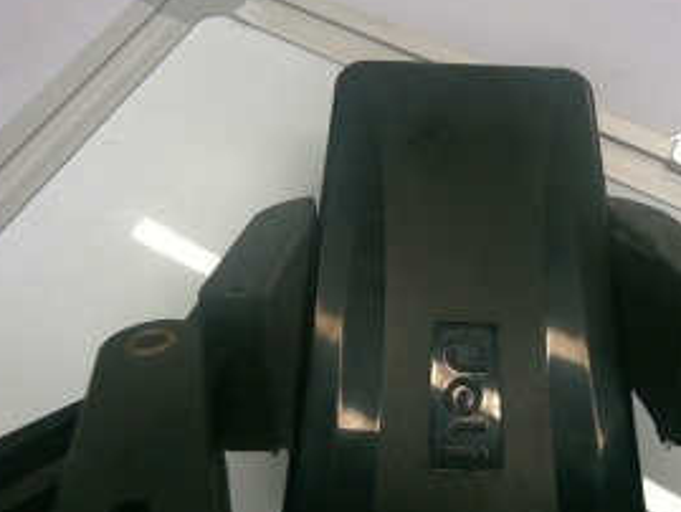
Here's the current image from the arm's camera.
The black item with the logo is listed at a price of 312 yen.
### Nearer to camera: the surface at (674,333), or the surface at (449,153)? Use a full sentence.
Out of the surface at (674,333) and the surface at (449,153), closest to the camera is the surface at (674,333).

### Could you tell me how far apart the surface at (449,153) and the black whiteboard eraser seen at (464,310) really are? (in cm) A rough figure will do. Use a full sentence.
A straight line from the surface at (449,153) to the black whiteboard eraser seen at (464,310) would be 3 cm long.

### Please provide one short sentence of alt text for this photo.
A black gripper holds a black object marked "deli" over a framed whiteboard.

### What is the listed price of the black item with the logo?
312 yen

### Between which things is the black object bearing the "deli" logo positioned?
Between the gripper's jaws

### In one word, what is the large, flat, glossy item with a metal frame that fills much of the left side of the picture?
Whiteboard

